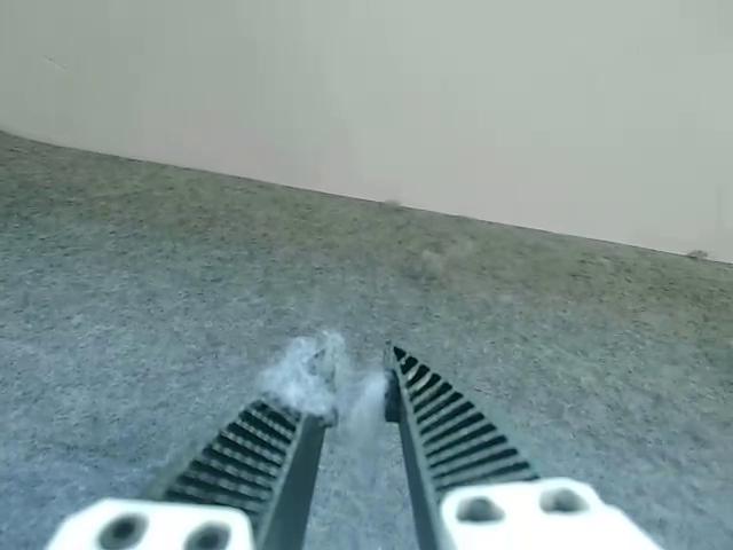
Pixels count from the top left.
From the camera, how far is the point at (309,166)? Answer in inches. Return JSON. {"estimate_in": 17.6}
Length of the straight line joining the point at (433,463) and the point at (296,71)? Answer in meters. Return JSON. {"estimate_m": 0.376}
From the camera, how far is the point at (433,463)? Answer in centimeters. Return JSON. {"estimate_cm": 9.0}
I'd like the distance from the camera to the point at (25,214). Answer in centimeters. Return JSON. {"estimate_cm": 36.9}
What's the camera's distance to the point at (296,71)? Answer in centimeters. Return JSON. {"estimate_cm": 40.6}
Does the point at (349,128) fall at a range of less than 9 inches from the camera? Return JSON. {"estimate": false}
